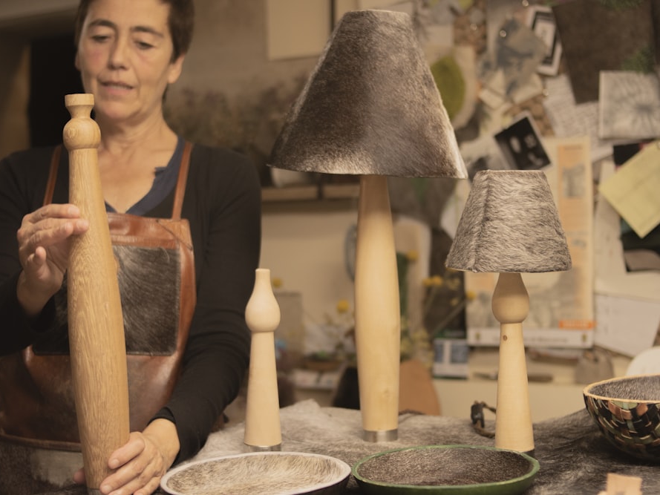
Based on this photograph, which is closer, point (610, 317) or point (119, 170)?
point (119, 170)

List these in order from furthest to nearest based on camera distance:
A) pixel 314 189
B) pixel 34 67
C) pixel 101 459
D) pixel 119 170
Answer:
pixel 34 67 > pixel 314 189 > pixel 119 170 > pixel 101 459

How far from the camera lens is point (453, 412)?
7.60 feet

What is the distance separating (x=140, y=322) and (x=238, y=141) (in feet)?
4.98

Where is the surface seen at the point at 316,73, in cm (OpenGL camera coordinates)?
(-2, 22, -102)

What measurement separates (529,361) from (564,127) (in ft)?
2.15

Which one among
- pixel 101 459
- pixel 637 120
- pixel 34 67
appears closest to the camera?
pixel 101 459

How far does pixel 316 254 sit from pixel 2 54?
6.59 ft

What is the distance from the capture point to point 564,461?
0.92 metres

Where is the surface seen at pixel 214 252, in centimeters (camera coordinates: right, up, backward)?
(-18, -1, -124)

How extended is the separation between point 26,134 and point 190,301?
292cm

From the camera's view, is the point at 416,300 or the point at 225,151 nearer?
the point at 225,151

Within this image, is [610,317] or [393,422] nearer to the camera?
[393,422]

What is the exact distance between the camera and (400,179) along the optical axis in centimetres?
242

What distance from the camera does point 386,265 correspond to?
41.5 inches

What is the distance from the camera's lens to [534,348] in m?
2.23

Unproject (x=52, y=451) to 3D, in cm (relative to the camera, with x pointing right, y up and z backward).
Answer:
(-42, -31, -120)

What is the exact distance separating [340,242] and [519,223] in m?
1.63

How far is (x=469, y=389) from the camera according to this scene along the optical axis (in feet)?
7.49

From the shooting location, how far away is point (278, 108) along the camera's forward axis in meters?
2.58

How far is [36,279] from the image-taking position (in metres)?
0.94

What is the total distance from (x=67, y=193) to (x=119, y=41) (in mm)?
261

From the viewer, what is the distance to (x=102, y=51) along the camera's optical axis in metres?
1.25
